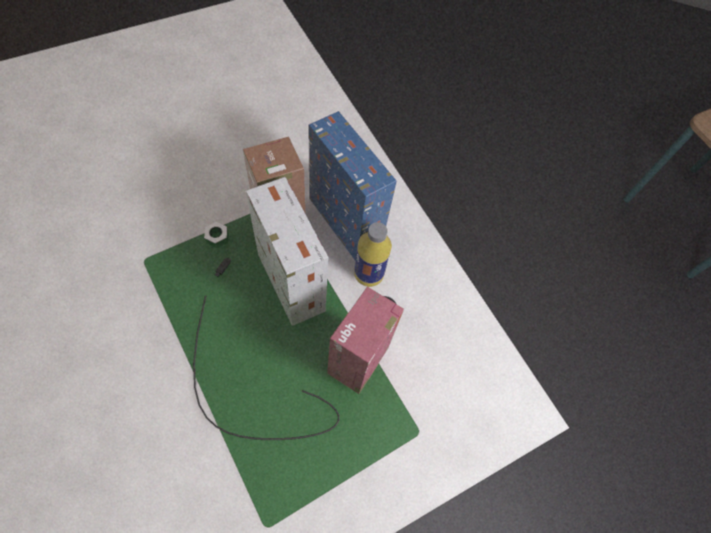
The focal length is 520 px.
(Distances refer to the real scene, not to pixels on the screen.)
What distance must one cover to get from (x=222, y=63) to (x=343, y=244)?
53.3 centimetres

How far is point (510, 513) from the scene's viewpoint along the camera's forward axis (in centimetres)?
157.5

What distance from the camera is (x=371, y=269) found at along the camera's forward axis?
881mm

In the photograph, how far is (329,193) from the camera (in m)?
0.91

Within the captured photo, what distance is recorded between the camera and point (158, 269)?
3.038ft

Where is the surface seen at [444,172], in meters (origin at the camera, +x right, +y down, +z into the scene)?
(0.367, -0.386, 2.149)

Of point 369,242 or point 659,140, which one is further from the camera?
point 659,140

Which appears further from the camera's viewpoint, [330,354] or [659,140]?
[659,140]

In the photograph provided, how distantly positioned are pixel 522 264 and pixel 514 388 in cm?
118.0

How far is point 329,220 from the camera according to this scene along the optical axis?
38.52 inches

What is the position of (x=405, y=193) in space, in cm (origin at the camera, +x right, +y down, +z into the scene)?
(10.0, -14.6, 104.1)

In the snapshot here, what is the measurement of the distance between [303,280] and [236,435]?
0.27 meters

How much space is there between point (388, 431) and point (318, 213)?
1.386 feet

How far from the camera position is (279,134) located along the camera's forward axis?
1087 mm

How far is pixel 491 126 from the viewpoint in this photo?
2.28m

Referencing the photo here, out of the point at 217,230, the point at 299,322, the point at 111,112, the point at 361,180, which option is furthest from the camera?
the point at 111,112

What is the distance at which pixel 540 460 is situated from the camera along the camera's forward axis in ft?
5.42
